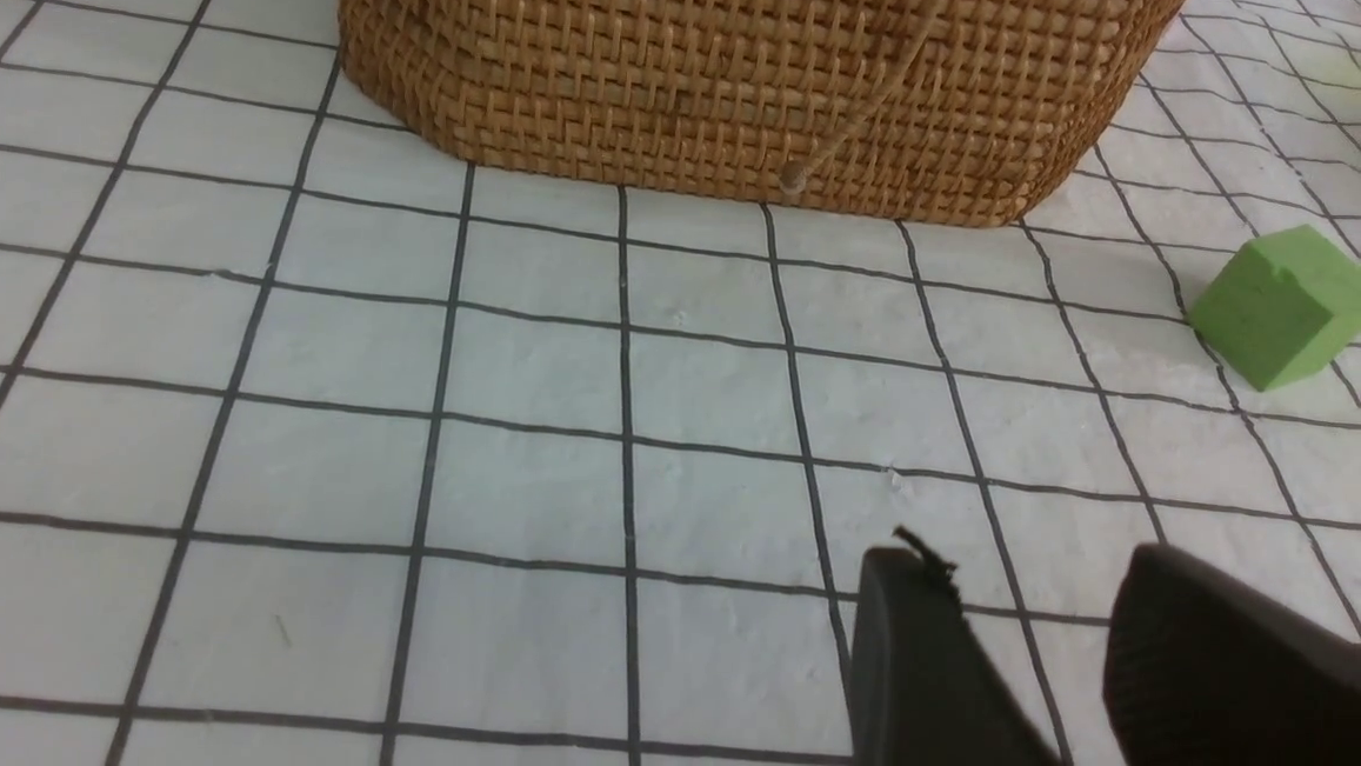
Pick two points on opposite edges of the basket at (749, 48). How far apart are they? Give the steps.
Physical size: about 25.3 cm
Edge pixels: (346, 72), (1136, 72)
Size in pixels = 1136 - 346 = 790 px
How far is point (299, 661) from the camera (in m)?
0.208
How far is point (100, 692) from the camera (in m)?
0.197
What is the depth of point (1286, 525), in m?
0.290
